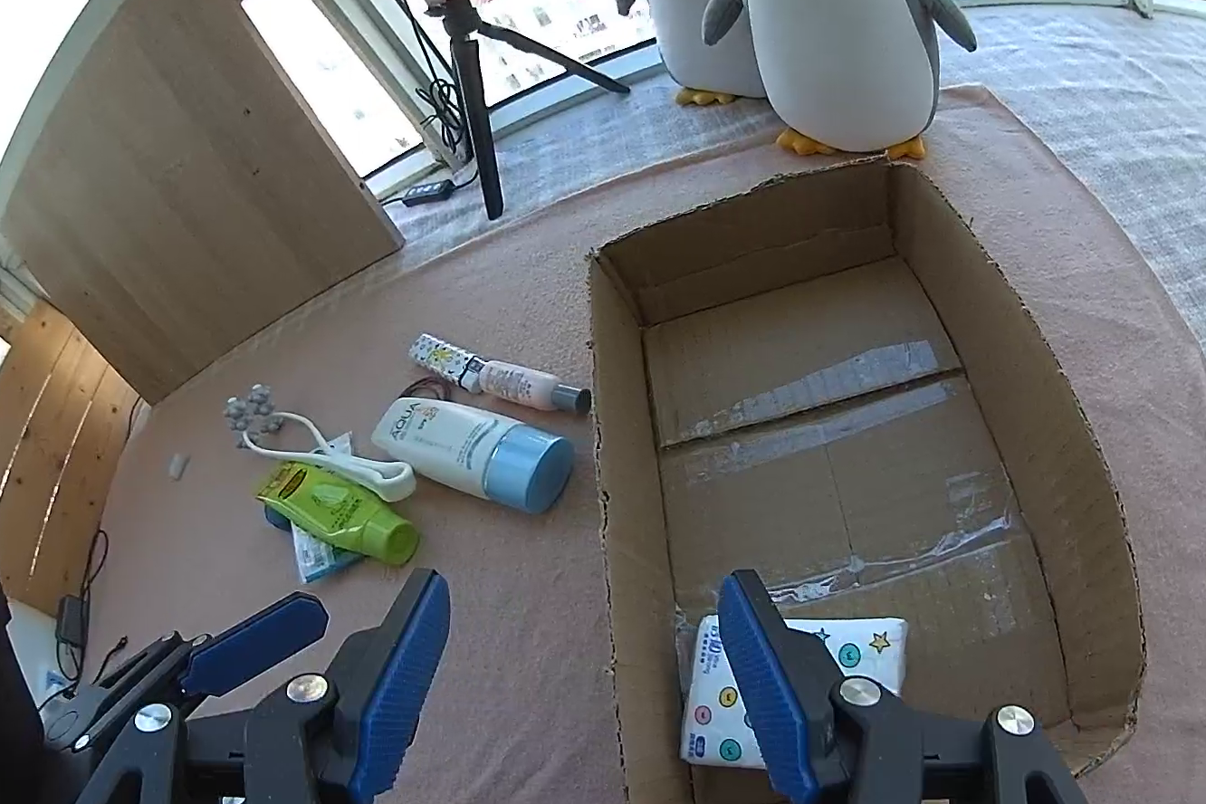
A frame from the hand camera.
[request] Determine the physical width of the blue cap at [531, 466].
[reply] Around 1.5 in
[request] What's the camera depth reading for the blue cap at [531, 466]?
[reply] Around 10.6 in
